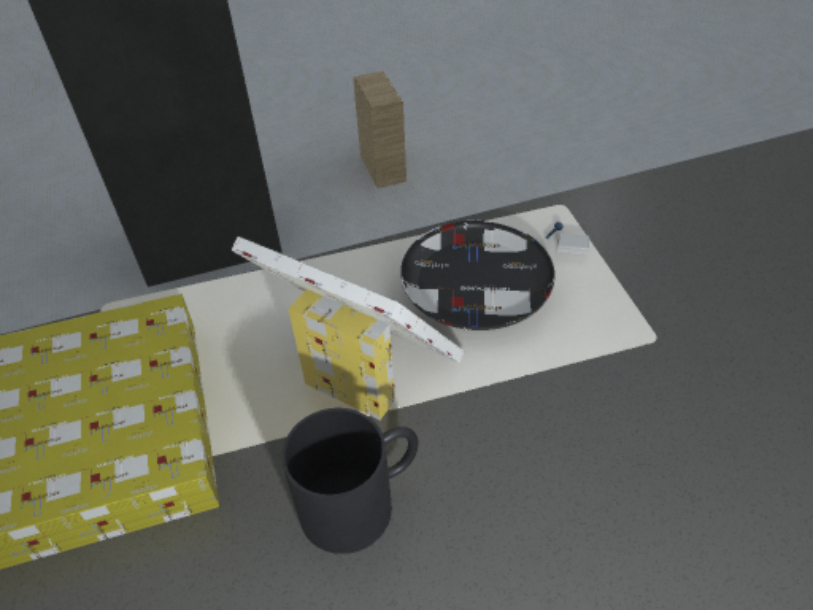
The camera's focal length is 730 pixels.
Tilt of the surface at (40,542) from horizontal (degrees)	90 deg
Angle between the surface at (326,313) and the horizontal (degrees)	1 deg
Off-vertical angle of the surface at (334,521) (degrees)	0 deg
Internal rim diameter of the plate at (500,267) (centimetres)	18 centimetres
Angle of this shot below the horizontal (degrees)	47 deg
